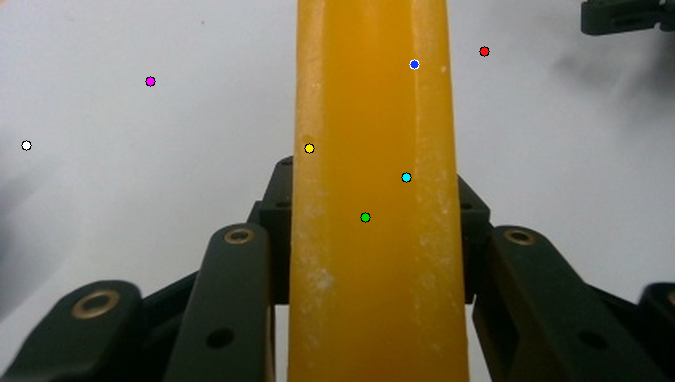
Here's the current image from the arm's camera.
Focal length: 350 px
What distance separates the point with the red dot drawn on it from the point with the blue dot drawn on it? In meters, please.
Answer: Approximately 0.222 m
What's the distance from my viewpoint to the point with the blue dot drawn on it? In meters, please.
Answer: Approximately 0.079 m
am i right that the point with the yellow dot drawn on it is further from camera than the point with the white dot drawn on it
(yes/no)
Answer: No
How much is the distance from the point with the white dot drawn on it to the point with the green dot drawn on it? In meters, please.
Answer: Approximately 0.265 m
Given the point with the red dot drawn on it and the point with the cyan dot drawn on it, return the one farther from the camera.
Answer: The point with the red dot drawn on it
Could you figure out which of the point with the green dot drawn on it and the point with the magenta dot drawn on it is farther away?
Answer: The point with the magenta dot drawn on it
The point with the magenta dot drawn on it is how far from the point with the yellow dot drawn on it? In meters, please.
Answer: Approximately 0.226 m
